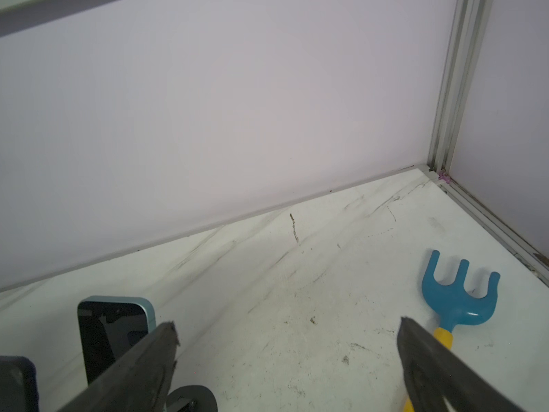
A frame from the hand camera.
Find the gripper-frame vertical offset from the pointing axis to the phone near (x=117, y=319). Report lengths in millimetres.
down: 73 mm
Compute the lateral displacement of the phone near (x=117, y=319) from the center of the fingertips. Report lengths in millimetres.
left: 133 mm
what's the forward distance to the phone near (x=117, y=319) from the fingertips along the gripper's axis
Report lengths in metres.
approx. 0.061 m
